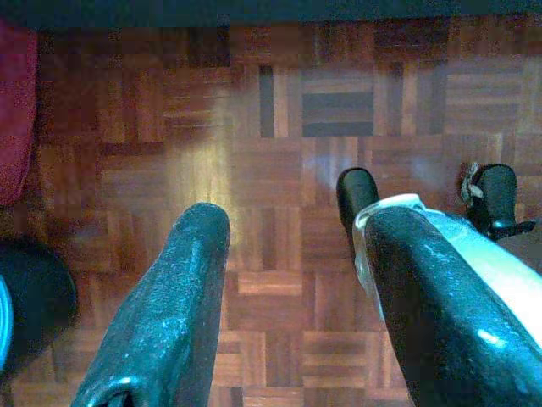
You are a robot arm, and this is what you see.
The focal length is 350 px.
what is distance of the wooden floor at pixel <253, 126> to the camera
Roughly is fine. Around 635 mm
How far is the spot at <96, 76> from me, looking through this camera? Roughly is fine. Around 634 mm
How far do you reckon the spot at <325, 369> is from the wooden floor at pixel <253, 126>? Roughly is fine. Around 511 mm
